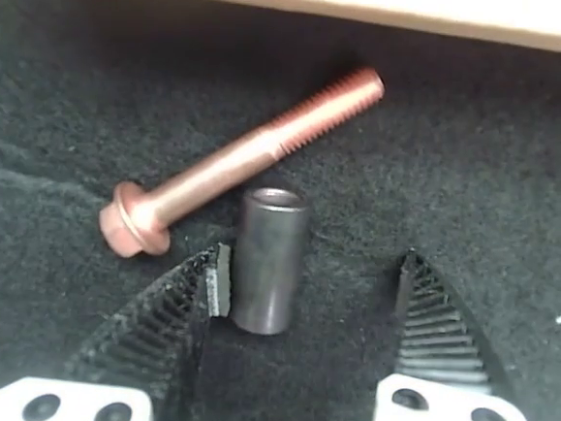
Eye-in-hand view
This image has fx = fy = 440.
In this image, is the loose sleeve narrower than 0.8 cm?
No
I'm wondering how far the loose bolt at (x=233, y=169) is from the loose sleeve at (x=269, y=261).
Around 2.9 cm, point to point.
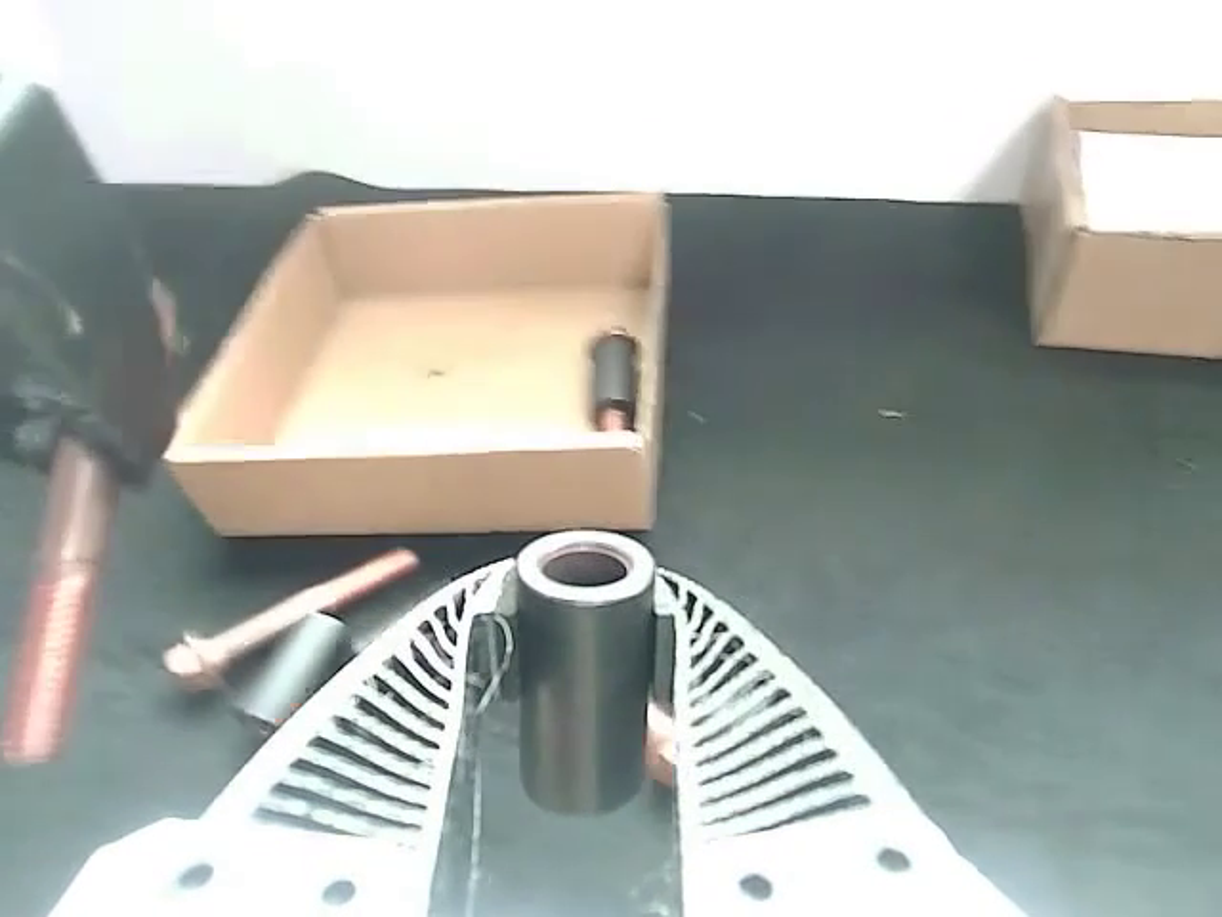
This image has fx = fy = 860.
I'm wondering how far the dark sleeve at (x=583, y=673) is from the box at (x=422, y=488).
Around 17.3 cm, point to point.
